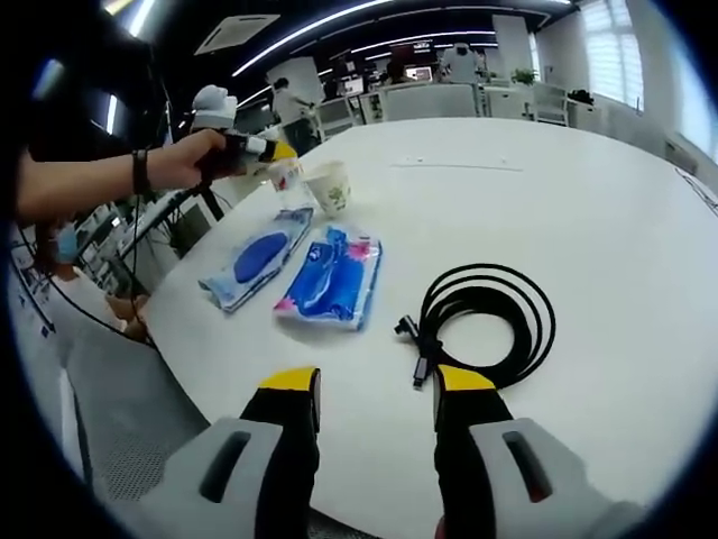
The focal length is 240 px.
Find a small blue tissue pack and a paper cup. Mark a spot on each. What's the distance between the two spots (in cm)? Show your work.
Small blue tissue pack: at (263, 255), depth ≈ 34.6 cm
Paper cup: at (328, 182), depth ≈ 34.5 cm
Offset across the image ≈ 15.2 cm
Depth offset = 34.6 - 34.5 = 0.1 cm
Total distance = √(offset across the image² + depth offset²) = √(15.2² + 0.1²) = 15.2 cm
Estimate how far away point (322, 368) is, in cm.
20.1
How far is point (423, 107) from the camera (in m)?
0.96
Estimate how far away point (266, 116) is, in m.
3.98
